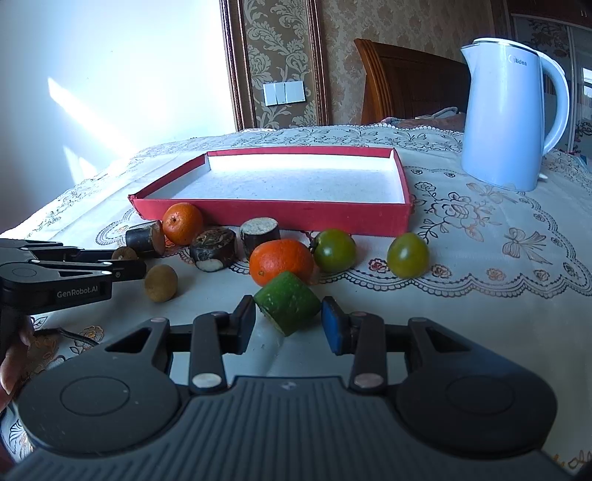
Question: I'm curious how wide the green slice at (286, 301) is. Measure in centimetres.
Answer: 2.5 cm.

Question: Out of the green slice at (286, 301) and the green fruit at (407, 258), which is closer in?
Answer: The green slice.

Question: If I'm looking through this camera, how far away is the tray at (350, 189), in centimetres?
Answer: 32.9 cm.

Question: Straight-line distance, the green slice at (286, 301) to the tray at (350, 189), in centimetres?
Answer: 23.0 cm.

